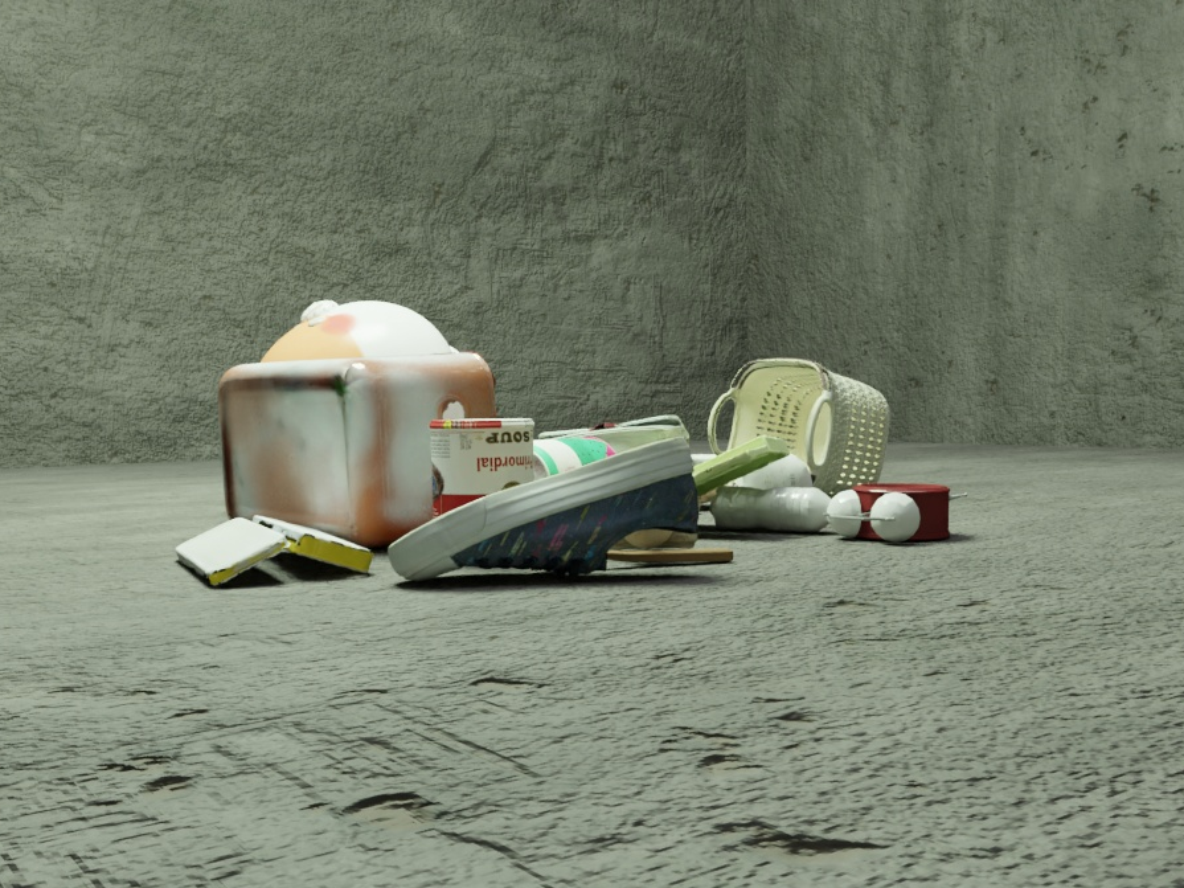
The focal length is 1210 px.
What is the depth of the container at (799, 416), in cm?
157.3
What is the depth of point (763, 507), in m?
1.173
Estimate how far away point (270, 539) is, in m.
0.965
